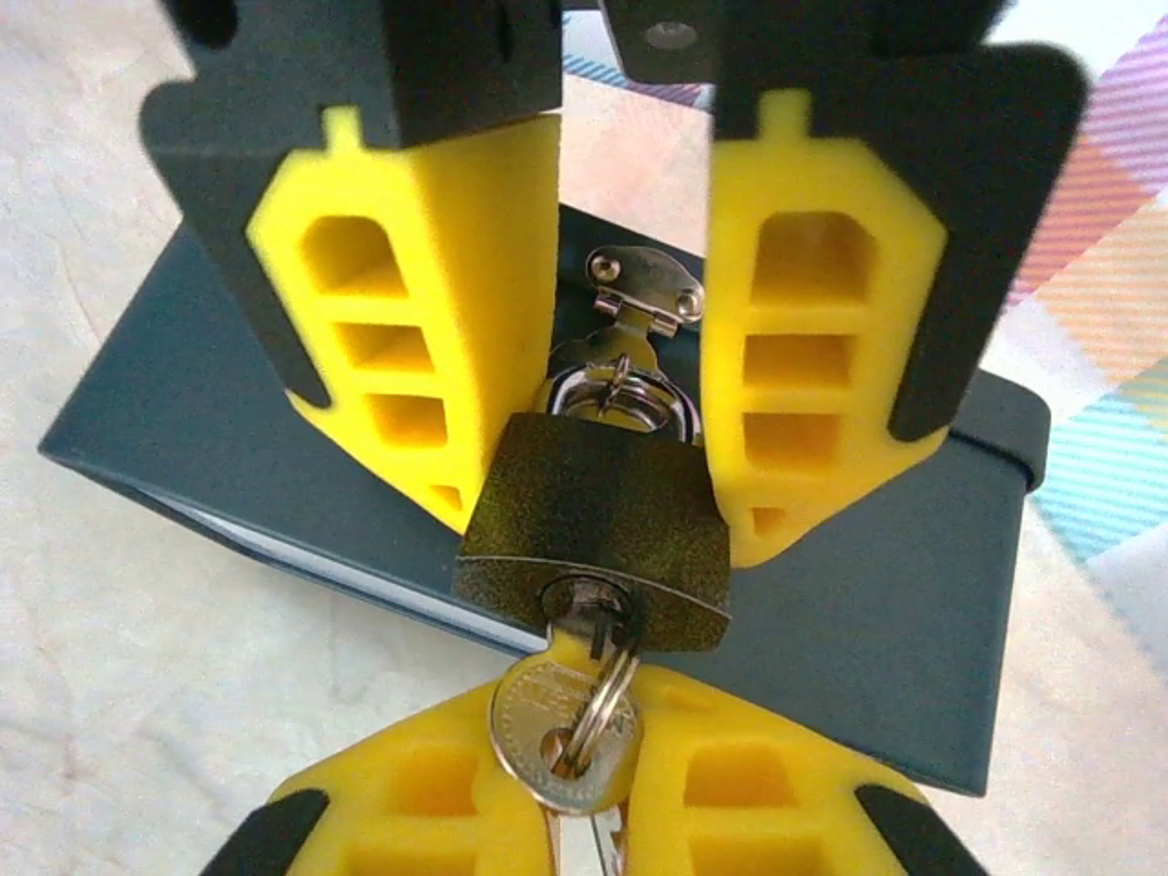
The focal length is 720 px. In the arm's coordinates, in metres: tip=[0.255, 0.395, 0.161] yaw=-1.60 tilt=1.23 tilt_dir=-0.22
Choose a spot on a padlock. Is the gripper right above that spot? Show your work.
Padlock: at (594, 530)
Where the gripper would land: (586, 710)
Gap right in the picture ≈ -0.008 m
Gap up in the picture ≈ 0.014 m
Picture right, in the arm's axes = (cos(yaw), sin(yaw)) = (cos(-1.60), sin(-1.60)) = (-0.029, -1.000)
Picture up, in the arm's axes = (-sin(yaw), cos(yaw)) = (1.000, -0.029)
Move = gap right × picture right + gap up × picture up = -0.008 × (-0.029, -1.000) + 0.014 × (1.000, -0.029) = (0.014, 0.008) m
Goal = tip + move = (0.255, 0.395) + (0.014, 0.008) = (0.269, 0.403) m
Distance to move = √(0.014² + 0.008²) = 0.016 m
Lined up (within 0.02 m)? 0.016 < 0.02, so yes
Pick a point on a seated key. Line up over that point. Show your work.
Seated key: at (563, 730)
Where the gripper would land: (586, 710)
Gap right in the picture ≈ -0.010 m
Gap up in the picture ≈ -0.007 m
Picture right, in the arm's axes = (cos(yaw), sin(yaw)) = (cos(-1.60), sin(-1.60)) = (-0.029, -1.000)
Picture up, in the arm's axes = (-sin(yaw), cos(yaw)) = (1.000, -0.029)
Move = gap right × picture right + gap up × picture up = -0.010 × (-0.029, -1.000) + (-0.007) × (1.000, -0.029) = (-0.007, 0.010) m
Goal = tip + move = (0.255, 0.395) + (-0.007, 0.010) = (0.248, 0.405) m
Distance to move = √((-0.007)² + 0.010²) = 0.012 m
Already lined up (within 0.02 m)? 0.012 < 0.02, so yes
